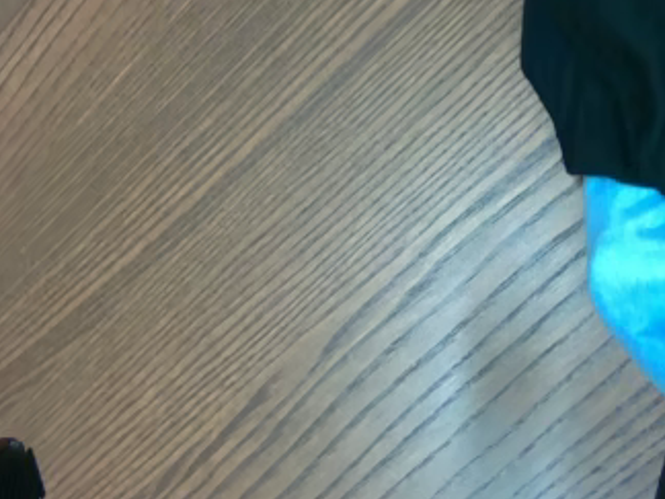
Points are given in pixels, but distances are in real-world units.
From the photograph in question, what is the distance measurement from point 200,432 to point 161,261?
8.2 centimetres

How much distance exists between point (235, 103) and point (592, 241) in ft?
0.563

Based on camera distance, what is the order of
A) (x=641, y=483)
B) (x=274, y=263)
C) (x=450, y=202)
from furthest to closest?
1. (x=274, y=263)
2. (x=450, y=202)
3. (x=641, y=483)

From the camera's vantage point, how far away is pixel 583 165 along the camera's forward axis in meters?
0.236

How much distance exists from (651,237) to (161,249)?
8.51 inches

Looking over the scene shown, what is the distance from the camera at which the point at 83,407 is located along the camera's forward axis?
336 mm

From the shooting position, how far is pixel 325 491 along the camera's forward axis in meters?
0.282

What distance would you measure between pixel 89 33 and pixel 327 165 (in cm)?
16.0

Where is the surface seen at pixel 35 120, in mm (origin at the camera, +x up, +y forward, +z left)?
(70, 363, 161)

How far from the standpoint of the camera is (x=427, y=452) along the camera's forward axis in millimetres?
266

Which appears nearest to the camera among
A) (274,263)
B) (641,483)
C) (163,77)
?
(641,483)

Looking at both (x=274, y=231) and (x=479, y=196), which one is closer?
(x=479, y=196)

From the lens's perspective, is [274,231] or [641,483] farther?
[274,231]

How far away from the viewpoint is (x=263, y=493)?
293mm

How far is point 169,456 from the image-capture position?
31.3cm

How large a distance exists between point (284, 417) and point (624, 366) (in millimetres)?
141

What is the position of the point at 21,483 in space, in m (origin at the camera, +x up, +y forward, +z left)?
(-0.032, 0.093, 0.043)

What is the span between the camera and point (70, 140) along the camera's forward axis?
0.352 m

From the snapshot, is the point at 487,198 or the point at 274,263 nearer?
the point at 487,198

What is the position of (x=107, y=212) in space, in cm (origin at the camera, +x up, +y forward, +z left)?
(1.9, 33.8, 11.3)

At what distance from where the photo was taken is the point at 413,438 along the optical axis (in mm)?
268

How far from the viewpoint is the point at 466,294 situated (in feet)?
0.864

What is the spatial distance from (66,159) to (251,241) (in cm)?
12.1
